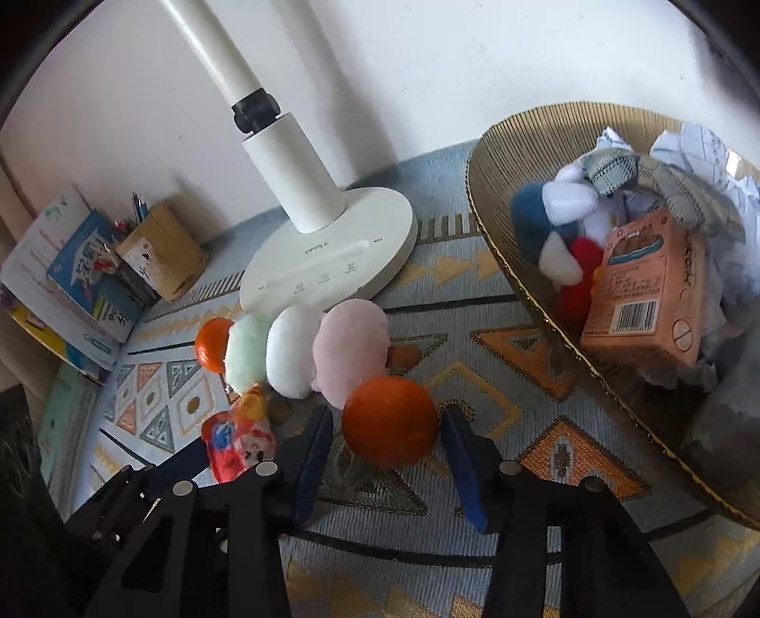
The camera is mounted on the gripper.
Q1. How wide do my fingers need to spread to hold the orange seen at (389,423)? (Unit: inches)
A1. Around 1.4 inches across.

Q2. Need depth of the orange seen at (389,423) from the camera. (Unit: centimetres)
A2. Depth: 10.0 centimetres.

